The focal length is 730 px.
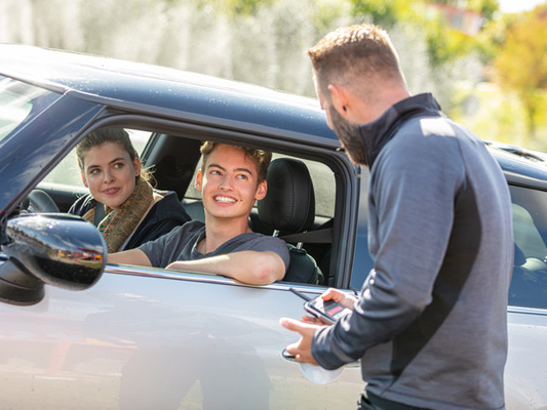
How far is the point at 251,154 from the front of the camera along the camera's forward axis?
8.87ft

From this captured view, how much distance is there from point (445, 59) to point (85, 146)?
37.9 meters

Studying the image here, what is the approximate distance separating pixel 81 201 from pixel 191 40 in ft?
72.4

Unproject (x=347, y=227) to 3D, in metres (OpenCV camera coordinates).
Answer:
(0.25, 0.07, 2.45)

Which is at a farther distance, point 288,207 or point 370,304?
point 288,207

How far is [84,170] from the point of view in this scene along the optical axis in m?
3.16

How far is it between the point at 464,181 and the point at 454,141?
0.30 ft

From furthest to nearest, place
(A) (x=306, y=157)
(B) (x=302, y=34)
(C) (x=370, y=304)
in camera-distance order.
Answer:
(B) (x=302, y=34) > (A) (x=306, y=157) > (C) (x=370, y=304)

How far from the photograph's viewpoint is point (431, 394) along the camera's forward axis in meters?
1.72

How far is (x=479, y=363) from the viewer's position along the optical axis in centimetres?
172

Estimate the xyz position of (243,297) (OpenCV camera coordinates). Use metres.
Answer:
(-0.09, 0.28, 2.22)

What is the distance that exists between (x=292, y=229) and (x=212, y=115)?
0.66 m

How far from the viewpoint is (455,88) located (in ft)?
117

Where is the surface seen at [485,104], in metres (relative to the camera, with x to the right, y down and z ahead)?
(10.83, -5.15, 37.56)

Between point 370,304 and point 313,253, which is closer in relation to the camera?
point 370,304

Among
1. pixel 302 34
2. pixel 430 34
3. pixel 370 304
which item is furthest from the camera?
pixel 430 34

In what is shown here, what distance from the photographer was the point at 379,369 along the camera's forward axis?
1.77 metres

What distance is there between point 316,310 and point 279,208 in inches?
33.6

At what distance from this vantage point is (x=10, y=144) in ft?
6.74

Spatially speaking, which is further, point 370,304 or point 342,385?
point 342,385

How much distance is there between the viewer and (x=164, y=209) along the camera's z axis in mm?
3134

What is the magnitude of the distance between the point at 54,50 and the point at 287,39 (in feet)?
84.4

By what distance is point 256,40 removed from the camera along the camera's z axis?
26.9 meters
